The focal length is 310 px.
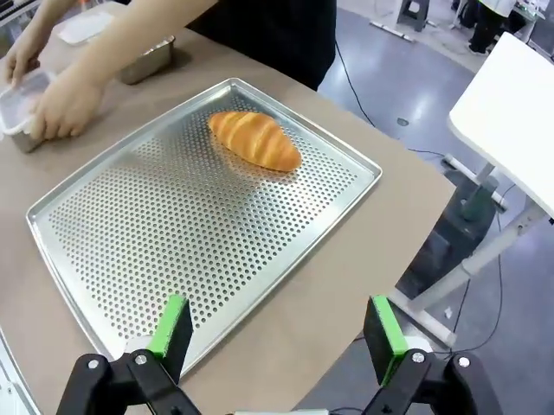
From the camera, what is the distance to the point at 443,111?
203.0cm

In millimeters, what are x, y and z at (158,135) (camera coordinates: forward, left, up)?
(434, 176, 116)

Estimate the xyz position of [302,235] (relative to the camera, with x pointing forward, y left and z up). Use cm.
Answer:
(35.9, -2.9, -2.6)

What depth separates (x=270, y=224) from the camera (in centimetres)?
36.5

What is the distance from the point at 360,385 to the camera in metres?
1.052

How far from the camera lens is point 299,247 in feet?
1.148

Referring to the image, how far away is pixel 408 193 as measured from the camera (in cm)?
40.9

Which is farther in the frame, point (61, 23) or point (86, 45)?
point (61, 23)

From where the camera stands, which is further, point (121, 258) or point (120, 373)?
point (121, 258)

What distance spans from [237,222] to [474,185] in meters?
1.084

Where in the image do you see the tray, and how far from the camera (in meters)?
(174,225), 0.356 meters

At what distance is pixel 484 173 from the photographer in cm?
153.1

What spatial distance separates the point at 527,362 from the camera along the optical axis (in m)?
1.055

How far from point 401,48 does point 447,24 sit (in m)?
1.278

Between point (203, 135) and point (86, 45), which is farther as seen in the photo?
point (86, 45)

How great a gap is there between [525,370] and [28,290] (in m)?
1.823

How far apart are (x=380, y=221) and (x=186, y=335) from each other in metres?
0.308

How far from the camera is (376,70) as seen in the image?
2220 millimetres
